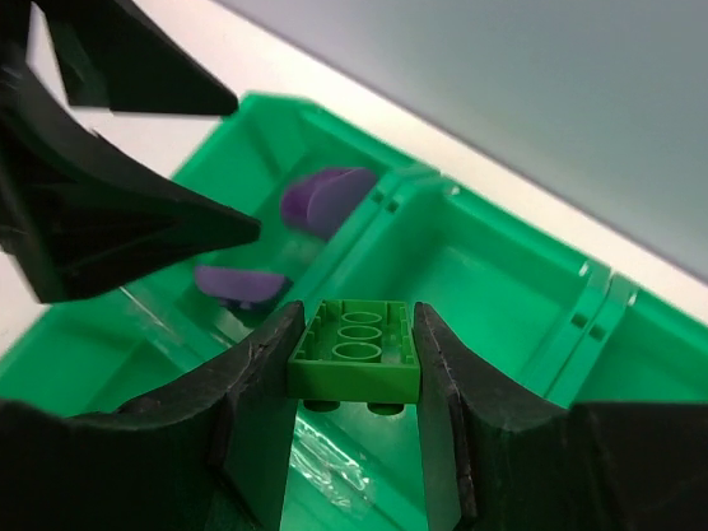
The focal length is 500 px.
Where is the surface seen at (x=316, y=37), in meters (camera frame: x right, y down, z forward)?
(-0.030, -0.184, 0.401)

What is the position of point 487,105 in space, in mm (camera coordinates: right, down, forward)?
(87, -105, 321)

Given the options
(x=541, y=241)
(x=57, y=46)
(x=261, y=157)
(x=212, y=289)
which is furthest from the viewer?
(x=261, y=157)

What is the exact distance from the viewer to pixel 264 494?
0.10m

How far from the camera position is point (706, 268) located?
0.30 meters

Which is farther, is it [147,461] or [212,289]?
[212,289]

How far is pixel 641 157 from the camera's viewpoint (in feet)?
0.87

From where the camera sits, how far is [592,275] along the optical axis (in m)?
0.26

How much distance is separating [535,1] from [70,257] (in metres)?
0.23

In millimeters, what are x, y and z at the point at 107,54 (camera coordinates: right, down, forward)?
(-106, -91, 216)

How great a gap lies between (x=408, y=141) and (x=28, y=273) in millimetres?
273

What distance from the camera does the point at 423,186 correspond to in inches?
11.15

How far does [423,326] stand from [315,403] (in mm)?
32

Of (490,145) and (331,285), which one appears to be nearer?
(331,285)

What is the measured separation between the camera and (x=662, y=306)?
10.59 inches

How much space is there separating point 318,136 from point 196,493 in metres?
0.32

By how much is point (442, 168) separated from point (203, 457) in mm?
327

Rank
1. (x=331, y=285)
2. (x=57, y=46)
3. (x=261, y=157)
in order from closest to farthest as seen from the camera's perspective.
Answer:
(x=57, y=46)
(x=331, y=285)
(x=261, y=157)

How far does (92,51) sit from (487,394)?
218 millimetres

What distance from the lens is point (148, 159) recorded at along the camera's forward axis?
1.350ft

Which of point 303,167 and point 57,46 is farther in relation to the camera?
point 303,167

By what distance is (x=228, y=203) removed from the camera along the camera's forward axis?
0.35m

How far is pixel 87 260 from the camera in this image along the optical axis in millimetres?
182
